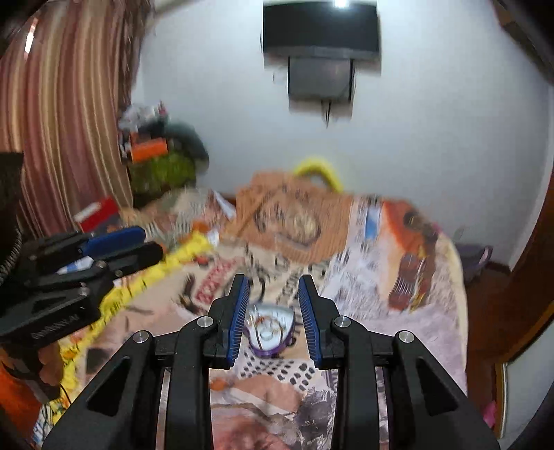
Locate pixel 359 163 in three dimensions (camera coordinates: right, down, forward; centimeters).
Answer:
(58.4, -42.5, 127.0)

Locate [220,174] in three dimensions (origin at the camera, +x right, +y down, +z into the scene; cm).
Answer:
(-41.8, -45.1, 172.2)

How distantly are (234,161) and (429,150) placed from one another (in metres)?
1.42

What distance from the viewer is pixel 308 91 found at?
108.3 centimetres

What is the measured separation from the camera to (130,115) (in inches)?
55.61

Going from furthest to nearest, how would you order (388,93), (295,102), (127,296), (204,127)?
(204,127), (295,102), (388,93), (127,296)

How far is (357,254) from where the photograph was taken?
497mm

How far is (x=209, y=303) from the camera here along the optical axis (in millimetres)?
393

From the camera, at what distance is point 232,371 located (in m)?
0.28

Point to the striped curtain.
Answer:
(69, 103)

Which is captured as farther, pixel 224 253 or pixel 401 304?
pixel 224 253

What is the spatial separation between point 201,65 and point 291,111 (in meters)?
0.84

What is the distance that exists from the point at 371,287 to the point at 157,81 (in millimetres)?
2199

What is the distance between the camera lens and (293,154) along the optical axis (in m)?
1.41

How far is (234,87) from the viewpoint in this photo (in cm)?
127.8

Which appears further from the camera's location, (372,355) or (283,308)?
(283,308)

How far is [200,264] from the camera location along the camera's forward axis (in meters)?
0.47

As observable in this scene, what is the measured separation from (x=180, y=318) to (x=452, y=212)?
170.1 cm
